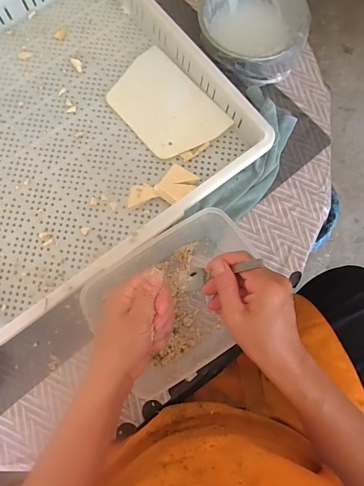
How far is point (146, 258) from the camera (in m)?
0.382
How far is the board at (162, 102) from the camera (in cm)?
52.6
